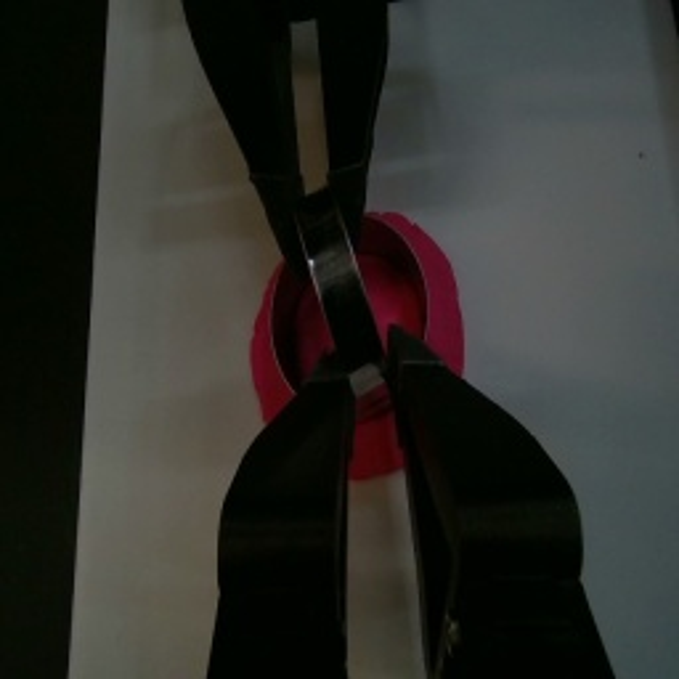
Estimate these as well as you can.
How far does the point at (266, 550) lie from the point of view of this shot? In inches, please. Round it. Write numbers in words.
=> three inches
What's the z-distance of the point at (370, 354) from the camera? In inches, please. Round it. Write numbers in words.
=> five inches
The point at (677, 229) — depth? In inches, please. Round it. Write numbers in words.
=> five inches
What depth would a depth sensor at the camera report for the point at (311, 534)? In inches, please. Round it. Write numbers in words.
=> three inches
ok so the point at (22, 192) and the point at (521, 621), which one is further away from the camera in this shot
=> the point at (22, 192)
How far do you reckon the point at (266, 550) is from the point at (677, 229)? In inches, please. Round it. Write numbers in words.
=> six inches
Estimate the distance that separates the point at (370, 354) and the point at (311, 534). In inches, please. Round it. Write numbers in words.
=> two inches
